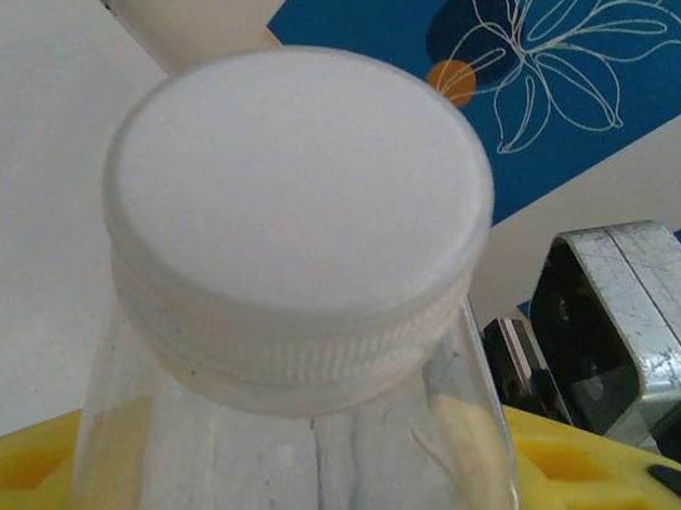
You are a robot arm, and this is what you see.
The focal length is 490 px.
How far away does the white cap seen at 298,191 sit from the point where this was shot (millimetres)?
Answer:
The photo places the white cap seen at 298,191 at a depth of 61 mm.
What would you say the width of the white cap seen at 298,191 is (millimetres)?
Answer:
To fit around the white cap seen at 298,191, the fingers should spread 49 mm.
